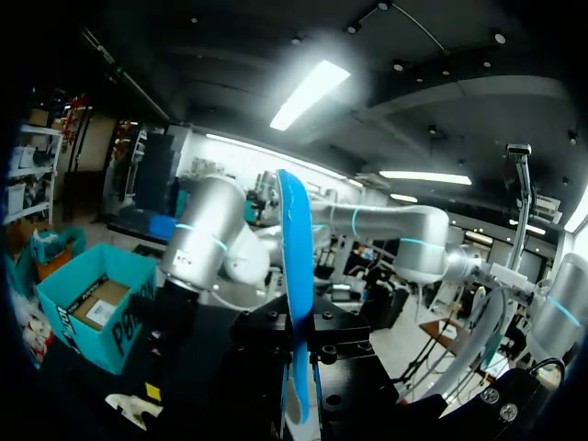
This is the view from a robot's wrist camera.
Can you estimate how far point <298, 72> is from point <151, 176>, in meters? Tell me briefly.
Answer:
The distance is about 2.31 m.
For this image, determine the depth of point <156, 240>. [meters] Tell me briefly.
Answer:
The depth is 1.13 m.
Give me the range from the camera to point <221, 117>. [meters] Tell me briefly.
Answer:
Point <221, 117> sits about 4.01 m away.
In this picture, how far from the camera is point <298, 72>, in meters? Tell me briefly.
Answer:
The camera is 2.11 m from point <298, 72>.
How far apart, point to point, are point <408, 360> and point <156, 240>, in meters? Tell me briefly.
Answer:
That's roughly 2.59 m.
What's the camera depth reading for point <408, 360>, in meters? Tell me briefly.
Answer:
That's 1.46 m.
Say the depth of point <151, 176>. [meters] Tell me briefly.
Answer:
1.26 m from the camera.
